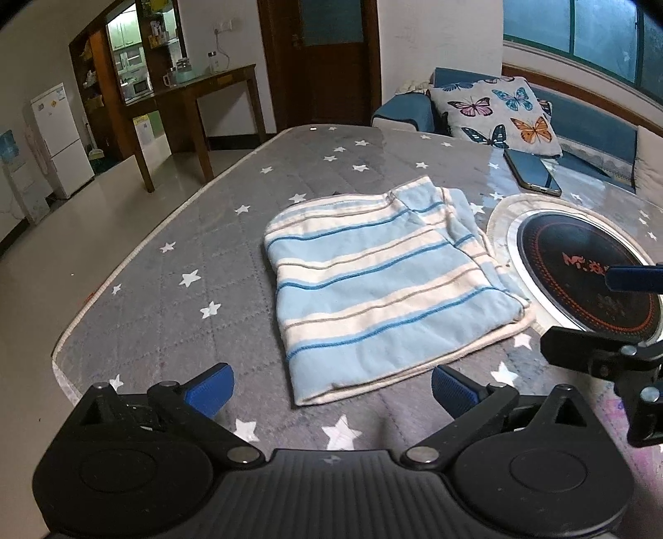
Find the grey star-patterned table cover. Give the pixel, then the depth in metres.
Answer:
[174,290], 0.300 metres

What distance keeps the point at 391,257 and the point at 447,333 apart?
3.65 inches

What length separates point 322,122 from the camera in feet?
7.221

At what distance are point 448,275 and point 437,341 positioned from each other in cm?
6.5

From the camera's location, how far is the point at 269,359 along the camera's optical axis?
0.237 m

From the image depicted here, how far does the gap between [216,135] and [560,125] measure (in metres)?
2.778

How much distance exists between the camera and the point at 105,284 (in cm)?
32.3

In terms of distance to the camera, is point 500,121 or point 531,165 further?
point 500,121

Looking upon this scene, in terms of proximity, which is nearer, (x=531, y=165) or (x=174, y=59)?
(x=531, y=165)

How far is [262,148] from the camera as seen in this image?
57.4 centimetres

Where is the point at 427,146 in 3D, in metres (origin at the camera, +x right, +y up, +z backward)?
(0.176, 0.274, -0.515)

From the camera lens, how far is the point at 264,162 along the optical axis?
1.672 ft

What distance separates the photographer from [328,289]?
26.2cm

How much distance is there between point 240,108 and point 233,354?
2.596 meters

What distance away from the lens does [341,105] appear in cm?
204.6

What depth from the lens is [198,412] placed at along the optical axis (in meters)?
0.078

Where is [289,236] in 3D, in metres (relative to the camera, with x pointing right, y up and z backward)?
(-0.043, 0.054, -0.296)

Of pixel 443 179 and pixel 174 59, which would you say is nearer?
pixel 443 179

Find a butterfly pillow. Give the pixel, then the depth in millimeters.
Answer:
(497, 112), 1173 millimeters
